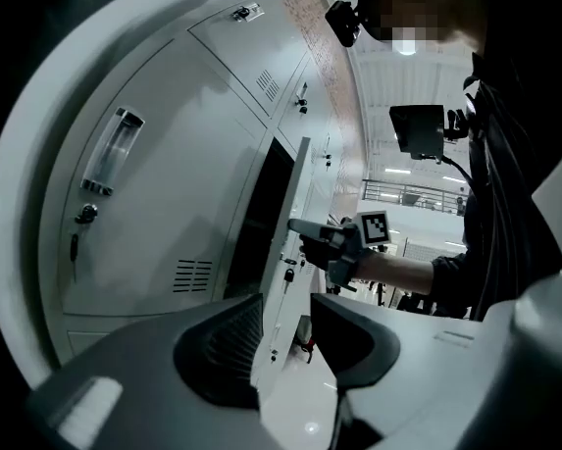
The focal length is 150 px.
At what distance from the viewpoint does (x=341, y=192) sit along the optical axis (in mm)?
2575

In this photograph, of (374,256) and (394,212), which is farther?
(394,212)

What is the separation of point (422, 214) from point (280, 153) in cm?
617.5

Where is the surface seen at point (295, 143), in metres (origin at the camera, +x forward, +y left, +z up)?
(0.437, -0.045, 0.262)

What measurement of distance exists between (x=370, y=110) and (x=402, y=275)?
18.386ft

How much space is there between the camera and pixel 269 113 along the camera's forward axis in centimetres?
31.7

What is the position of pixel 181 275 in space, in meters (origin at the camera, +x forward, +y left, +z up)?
(0.230, 0.175, -0.088)

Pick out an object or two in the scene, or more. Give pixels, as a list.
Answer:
- screen [419,130]
- open door [287,259]

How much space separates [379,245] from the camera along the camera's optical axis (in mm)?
223

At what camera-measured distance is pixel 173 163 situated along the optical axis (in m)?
0.19

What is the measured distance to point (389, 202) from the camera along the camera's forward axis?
184.11 inches

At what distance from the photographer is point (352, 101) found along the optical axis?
243.4cm

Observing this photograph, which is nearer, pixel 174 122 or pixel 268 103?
pixel 174 122

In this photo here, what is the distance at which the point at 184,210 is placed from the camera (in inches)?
8.67

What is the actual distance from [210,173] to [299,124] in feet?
1.18

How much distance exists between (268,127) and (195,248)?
317 millimetres

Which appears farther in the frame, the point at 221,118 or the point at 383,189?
the point at 383,189

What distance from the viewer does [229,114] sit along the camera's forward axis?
0.783 feet
